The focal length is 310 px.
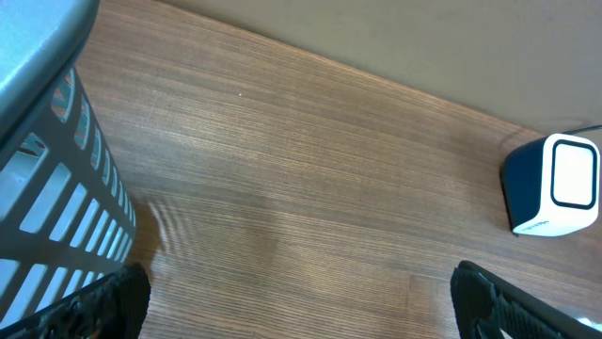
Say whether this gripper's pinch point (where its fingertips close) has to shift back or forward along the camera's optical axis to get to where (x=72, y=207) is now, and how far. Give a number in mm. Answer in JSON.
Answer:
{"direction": "forward", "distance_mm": 51}

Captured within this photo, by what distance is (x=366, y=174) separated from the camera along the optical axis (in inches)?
15.68

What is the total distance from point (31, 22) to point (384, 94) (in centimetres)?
43.0

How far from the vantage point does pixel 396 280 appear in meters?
0.355

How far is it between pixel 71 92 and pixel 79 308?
0.323 ft

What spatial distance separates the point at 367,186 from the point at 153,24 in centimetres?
35.9

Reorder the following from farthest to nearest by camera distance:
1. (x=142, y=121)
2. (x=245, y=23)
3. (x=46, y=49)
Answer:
(x=245, y=23)
(x=142, y=121)
(x=46, y=49)

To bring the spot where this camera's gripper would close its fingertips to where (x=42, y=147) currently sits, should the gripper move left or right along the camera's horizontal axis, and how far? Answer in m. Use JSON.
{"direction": "left", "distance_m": 0.099}

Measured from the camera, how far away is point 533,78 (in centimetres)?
42.0

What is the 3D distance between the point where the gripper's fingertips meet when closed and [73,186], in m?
0.119

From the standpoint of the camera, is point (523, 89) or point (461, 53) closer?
point (461, 53)

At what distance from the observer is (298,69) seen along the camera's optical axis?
0.437 metres

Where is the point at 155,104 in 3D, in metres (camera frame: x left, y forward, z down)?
(0.177, 0.367, -0.080)

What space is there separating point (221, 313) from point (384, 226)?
0.209 m

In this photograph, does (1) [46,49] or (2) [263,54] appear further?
(2) [263,54]

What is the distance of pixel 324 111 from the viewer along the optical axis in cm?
42.0

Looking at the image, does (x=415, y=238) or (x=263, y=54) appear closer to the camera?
(x=415, y=238)

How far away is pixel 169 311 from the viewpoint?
0.954 ft

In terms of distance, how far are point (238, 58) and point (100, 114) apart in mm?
184

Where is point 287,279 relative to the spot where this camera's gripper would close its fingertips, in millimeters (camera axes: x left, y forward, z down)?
(15, 232, 83)

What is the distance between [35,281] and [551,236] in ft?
1.835

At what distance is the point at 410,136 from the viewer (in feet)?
1.441

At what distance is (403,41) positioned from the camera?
0.410m

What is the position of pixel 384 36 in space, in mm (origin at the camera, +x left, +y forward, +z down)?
(-110, 408, -180)

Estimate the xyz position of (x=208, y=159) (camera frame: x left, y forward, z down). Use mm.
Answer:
(110, 356, -13)

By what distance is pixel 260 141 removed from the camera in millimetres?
381

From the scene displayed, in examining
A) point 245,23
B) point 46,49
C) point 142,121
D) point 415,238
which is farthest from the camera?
point 245,23
